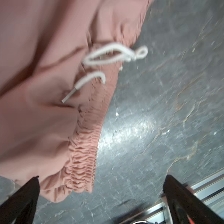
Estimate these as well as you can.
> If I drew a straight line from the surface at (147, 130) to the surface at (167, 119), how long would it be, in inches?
1.5 inches
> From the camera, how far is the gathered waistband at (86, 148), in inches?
6.3 inches
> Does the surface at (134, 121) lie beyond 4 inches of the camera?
yes
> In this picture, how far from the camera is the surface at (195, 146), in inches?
9.6 inches
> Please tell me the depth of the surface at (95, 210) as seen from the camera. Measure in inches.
8.0 inches
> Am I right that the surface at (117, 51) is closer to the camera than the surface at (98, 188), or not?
yes
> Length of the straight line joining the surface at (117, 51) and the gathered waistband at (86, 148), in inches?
4.7 inches
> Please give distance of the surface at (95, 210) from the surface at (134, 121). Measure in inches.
5.8 inches
